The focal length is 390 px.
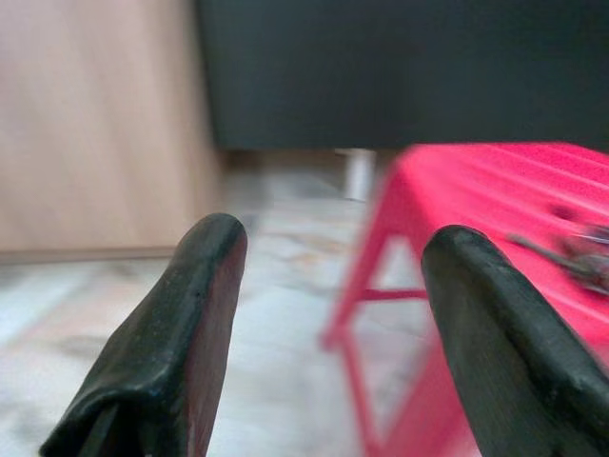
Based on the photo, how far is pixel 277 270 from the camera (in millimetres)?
885

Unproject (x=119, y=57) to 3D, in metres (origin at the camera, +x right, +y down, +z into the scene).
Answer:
(-0.266, -0.237, 0.544)

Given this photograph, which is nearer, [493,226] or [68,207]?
[493,226]

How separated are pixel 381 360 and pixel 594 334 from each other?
0.508 meters

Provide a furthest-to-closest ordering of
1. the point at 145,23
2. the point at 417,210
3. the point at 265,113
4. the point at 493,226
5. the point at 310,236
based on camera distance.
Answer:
1. the point at 310,236
2. the point at 265,113
3. the point at 145,23
4. the point at 417,210
5. the point at 493,226

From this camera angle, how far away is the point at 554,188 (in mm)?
398

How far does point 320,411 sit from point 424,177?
0.453m

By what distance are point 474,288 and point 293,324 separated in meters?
0.737

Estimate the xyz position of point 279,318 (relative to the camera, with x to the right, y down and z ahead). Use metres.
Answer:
(-0.059, 0.189, 0.794)

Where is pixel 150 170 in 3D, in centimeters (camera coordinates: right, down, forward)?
(-27.6, -9.6, 67.8)

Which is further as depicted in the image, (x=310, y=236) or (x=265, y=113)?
(x=310, y=236)

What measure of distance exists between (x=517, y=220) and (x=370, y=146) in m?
0.556

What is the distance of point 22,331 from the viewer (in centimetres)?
74.9

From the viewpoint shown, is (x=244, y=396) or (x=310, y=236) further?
(x=310, y=236)

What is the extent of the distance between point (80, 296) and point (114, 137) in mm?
380

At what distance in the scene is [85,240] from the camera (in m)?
0.774

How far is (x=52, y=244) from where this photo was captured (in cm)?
77.3

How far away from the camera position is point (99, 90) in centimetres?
57.3

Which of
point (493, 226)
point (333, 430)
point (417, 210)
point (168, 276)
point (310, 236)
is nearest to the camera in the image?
point (168, 276)

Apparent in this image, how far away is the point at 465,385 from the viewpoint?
8.3 cm

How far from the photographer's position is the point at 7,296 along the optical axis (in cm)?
80.0

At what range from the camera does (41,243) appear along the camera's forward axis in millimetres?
770

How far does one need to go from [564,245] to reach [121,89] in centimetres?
59.5
